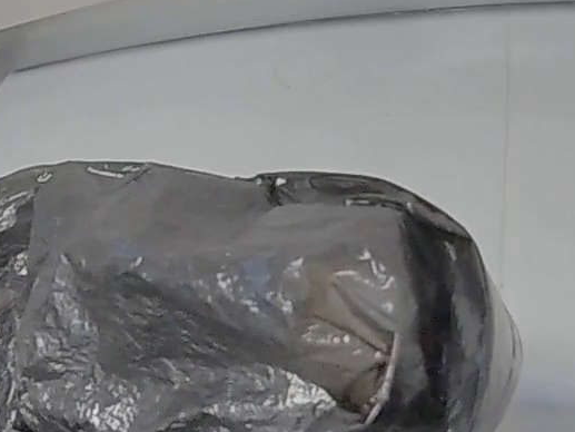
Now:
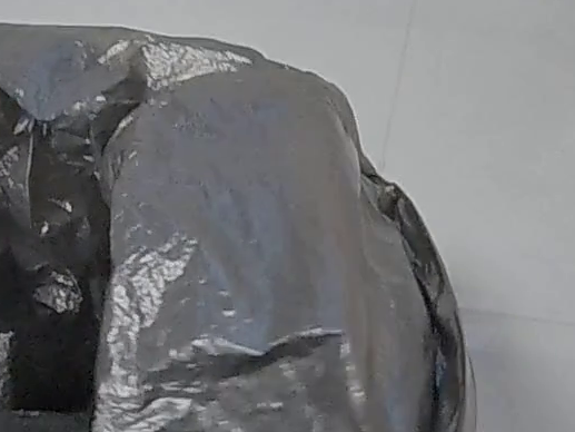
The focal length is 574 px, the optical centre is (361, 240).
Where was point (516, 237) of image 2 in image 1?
out of view
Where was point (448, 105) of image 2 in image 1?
[561, 207]
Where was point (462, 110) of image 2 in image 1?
out of view
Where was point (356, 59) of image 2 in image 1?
[456, 165]
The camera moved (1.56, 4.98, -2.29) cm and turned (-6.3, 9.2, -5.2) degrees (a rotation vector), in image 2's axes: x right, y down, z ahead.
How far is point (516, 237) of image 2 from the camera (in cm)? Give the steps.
In image 1: out of view, so can't triangulate
Depth by eye: about 40.7 cm
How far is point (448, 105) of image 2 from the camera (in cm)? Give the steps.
In image 1: (561, 207)
Lens distortion: too large to triangulate
Depth by eye: about 47.3 cm
